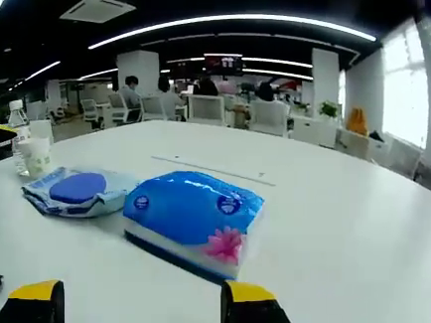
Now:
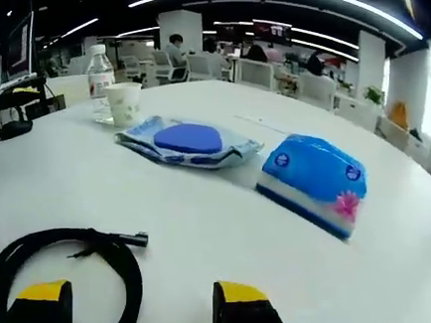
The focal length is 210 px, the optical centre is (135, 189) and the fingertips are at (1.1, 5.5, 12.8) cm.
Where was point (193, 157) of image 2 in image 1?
[68, 207]
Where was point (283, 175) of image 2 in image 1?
[144, 219]
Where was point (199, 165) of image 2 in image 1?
[74, 215]
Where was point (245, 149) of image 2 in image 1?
[113, 195]
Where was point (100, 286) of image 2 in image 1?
out of view
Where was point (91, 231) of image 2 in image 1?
out of view
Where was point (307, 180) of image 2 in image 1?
[169, 222]
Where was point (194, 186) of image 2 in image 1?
[67, 235]
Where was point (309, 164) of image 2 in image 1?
[171, 204]
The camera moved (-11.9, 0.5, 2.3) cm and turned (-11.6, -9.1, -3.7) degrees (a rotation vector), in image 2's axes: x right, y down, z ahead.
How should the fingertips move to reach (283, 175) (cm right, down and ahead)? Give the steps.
Same point in image 1: (144, 219)
Lens distortion: too large to triangulate
Depth by eye: about 18.7 cm
Right of the camera: about 16.1 cm
Down from the camera: about -1.6 cm
Offset = (right, down, depth) - fingertips = (16.1, -1.6, 18.7) - (1.1, 5.5, 12.8) = (15.0, -7.1, 5.9) cm
Is that point where the fingertips would close? no
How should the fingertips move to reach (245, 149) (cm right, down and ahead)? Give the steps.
Same point in image 1: (113, 195)
Lens distortion: too large to triangulate
Depth by eye: about 22.8 cm
Right of the camera: about 13.4 cm
Down from the camera: about -4.9 cm
Offset = (right, down, depth) - fingertips = (13.4, -4.9, 22.8) - (1.1, 5.5, 12.8) = (12.3, -10.4, 10.0) cm
Is that point where the fingertips would close? no
